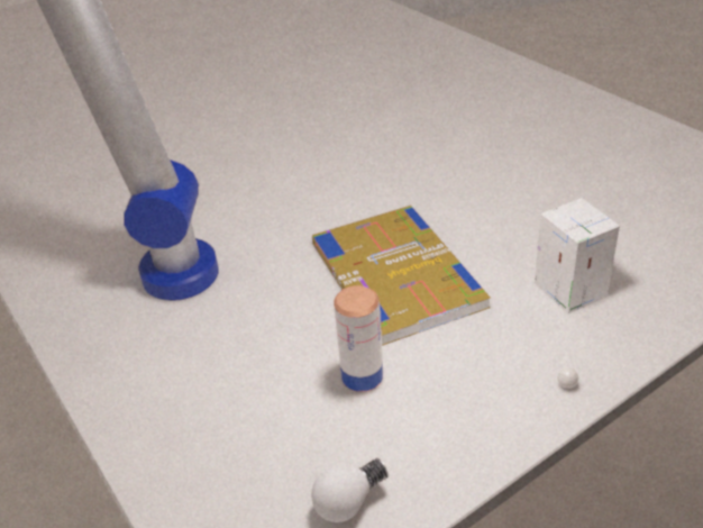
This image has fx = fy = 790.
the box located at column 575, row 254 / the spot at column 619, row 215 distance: 10.6 inches
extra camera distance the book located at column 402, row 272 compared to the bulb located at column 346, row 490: 12.1 inches
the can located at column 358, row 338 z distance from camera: 36.1 inches
